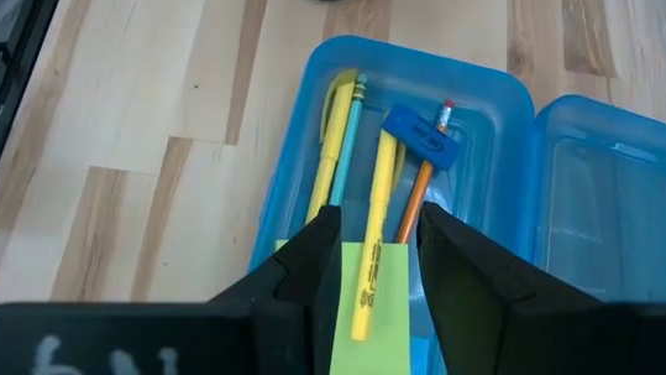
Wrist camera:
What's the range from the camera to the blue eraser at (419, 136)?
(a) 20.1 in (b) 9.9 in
b

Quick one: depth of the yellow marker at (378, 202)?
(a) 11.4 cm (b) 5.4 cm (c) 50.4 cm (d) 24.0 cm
d

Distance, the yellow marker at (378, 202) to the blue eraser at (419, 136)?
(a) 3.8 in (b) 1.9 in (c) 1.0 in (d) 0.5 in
b

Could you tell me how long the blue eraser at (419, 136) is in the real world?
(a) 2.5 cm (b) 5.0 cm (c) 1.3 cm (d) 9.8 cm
b

